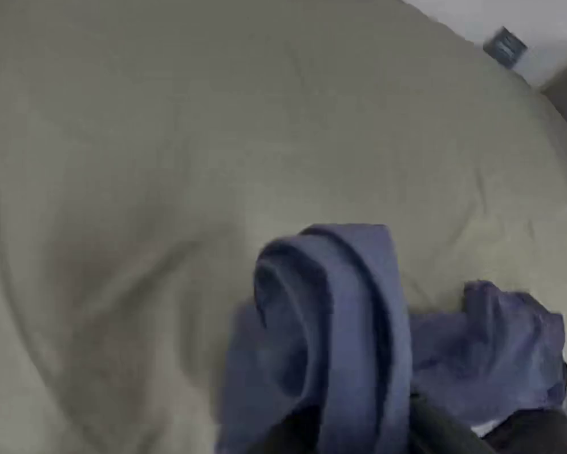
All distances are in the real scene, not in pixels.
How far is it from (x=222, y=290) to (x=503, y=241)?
0.45m

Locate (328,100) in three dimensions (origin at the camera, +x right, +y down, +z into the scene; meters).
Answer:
(0.056, -0.176, 0.429)

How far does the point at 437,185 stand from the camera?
0.45 meters

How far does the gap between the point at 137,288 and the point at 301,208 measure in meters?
0.18

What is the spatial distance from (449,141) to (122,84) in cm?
51.5

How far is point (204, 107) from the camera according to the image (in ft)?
1.13

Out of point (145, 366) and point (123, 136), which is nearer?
point (145, 366)

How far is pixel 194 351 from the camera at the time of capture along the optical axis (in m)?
0.24

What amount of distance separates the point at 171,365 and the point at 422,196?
36.9 centimetres

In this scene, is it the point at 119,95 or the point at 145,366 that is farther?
the point at 119,95

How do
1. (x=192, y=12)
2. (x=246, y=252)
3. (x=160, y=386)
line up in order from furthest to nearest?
(x=192, y=12)
(x=246, y=252)
(x=160, y=386)

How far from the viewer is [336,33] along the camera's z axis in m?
0.54

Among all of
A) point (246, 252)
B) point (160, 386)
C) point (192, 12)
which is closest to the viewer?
point (160, 386)

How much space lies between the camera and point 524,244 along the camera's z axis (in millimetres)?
469

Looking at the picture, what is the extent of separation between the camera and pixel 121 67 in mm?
327

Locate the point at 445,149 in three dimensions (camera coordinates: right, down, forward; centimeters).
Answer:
(27.3, -13.9, 49.8)

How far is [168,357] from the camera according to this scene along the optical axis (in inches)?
9.06

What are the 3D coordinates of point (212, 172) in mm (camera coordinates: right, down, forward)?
(-71, -53, 315)

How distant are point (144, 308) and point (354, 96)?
1.305 feet

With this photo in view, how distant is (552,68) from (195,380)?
158.1cm

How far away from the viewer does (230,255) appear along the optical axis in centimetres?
28.4

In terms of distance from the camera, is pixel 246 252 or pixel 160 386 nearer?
pixel 160 386

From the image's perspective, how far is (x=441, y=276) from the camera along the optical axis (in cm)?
36.3
